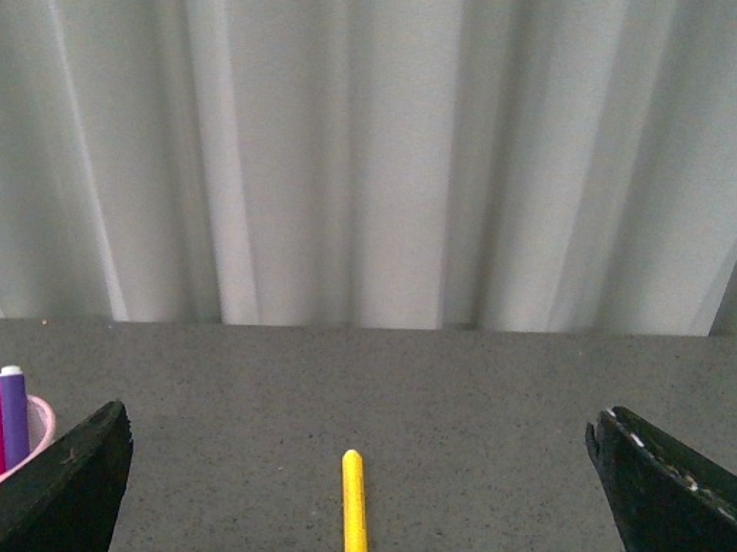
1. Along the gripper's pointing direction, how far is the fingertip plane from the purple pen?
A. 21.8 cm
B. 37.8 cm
A.
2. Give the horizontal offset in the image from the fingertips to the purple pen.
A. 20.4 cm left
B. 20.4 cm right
A.
